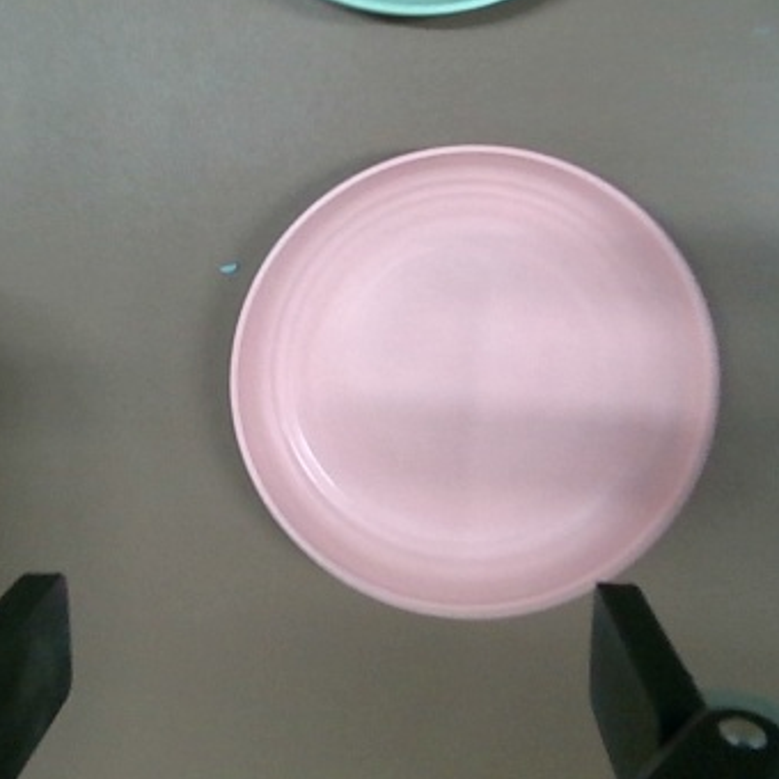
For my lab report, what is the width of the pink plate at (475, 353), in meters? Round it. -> 0.20 m
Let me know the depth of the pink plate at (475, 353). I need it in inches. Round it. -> 15 in
